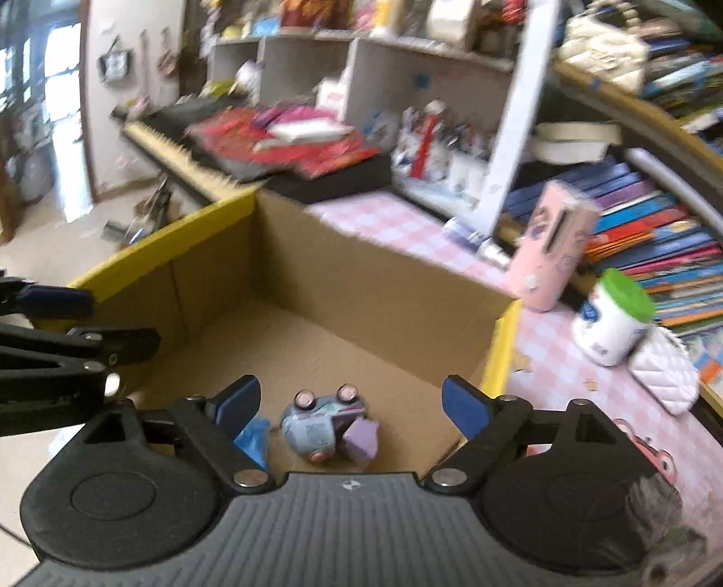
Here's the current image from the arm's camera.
Let me know the depth of the spot at pixel (195, 224). Report lengths in cm. No need to be exact. Number only.
24

Guess how far the spot at pixel (436, 398) is from the lens. Report lengths in cm. No need to be exact. Number only.
29

Does the spot at pixel (418, 389) lie farther from the camera than the spot at pixel (290, 524)?
Yes

How far is the spot at pixel (106, 235) from me, looking through this camera? Report lengths in cm. No need to be exact. Number only.
123

Compared with the spot at pixel (395, 19), is the spot at pixel (321, 366) farther from the camera?
No

